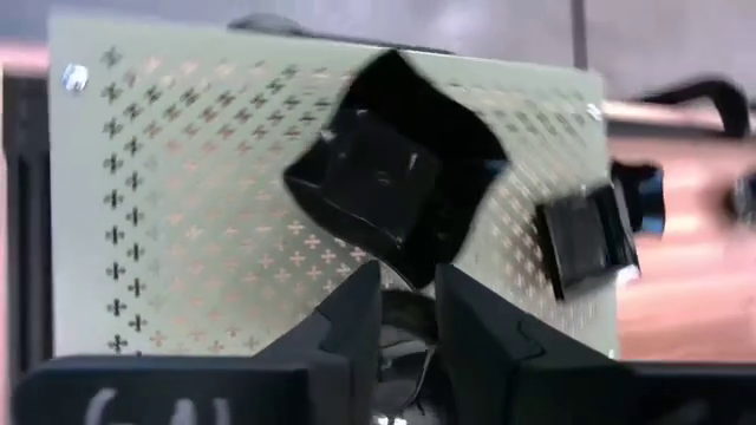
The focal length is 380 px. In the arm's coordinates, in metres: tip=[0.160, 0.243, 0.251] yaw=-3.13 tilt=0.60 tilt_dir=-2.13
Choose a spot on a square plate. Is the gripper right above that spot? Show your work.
Square plate: pixel (585, 237)
Spot straight below the gripper: (336, 278)
Offset right in the picture ≈ 0.155 m
Offset up in the picture ≈ 0.024 m
Picture right, in the arm's axes = (cos(yaw), sin(yaw)) = (cos(-3.13), sin(-3.13)) = (-1.000, -0.012)
Picture up, in the arm's axes = (-sin(yaw), cos(yaw)) = (0.012, -1.000)
Move = offset right × picture right + offset up × picture up = 0.155 × (-1.000, -0.012) + 0.024 × (0.012, -1.000) = (-0.155, -0.026) m
Target = tip + move = (0.160, 0.243) + (-0.155, -0.026) = (0.005, 0.217) m
Length of the move = √((-0.155)² + (-0.026)²) = 0.157 m
Lined up (within 0.02 m)? 0.157 ≥ 0.02, so no
